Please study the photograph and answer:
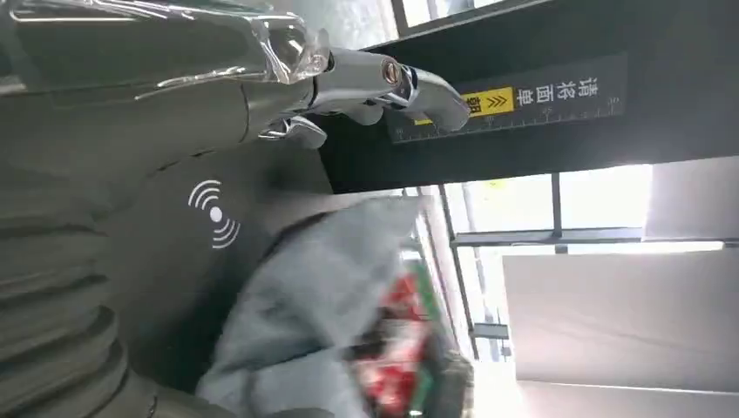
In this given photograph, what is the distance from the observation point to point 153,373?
0.239 meters
